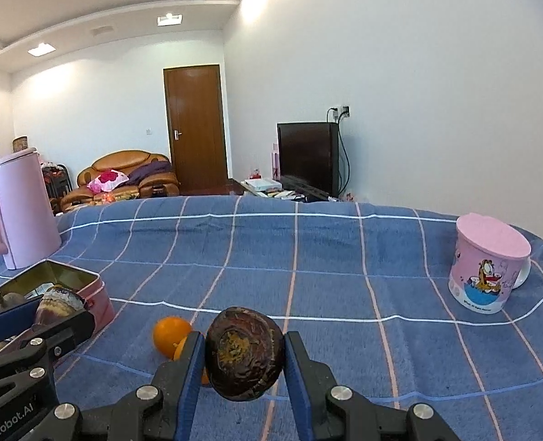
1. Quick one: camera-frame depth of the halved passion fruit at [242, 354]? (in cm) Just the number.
10.1
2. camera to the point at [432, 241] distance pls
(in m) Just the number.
0.341
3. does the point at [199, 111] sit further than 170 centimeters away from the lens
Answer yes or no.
Yes.
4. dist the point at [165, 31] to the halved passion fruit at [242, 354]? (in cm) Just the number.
491.8
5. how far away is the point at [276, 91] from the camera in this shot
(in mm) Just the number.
2491
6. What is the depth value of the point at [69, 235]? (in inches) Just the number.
18.3
